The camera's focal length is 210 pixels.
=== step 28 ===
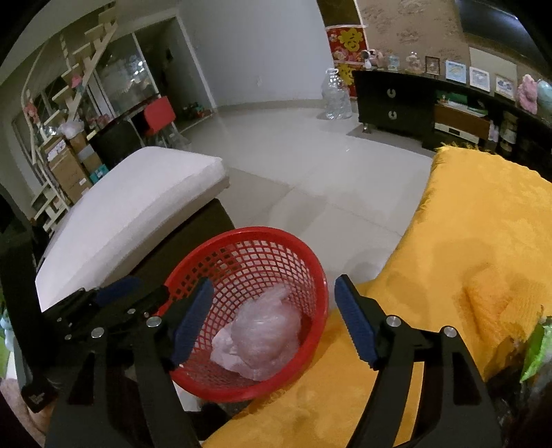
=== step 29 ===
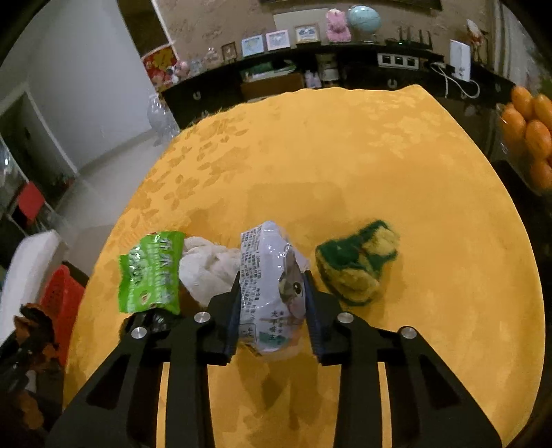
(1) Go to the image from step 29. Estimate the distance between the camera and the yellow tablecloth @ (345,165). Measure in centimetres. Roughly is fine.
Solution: 22
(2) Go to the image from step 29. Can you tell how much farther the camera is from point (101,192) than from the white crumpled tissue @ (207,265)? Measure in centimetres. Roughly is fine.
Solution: 130
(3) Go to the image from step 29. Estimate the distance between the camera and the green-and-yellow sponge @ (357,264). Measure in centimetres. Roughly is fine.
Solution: 12
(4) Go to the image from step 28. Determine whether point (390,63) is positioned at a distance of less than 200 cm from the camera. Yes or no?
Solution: yes
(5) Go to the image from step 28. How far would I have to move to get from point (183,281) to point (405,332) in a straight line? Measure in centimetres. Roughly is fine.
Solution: 27
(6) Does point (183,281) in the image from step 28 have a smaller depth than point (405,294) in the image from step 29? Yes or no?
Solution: no
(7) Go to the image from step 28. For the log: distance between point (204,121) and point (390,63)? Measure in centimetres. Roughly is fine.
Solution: 285
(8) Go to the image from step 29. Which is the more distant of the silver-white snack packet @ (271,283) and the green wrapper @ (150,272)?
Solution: green wrapper
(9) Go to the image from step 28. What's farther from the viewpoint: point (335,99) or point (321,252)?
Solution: point (335,99)
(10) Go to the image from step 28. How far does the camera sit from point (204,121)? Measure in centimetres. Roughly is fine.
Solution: 293
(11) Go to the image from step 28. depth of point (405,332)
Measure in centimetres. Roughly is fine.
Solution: 7
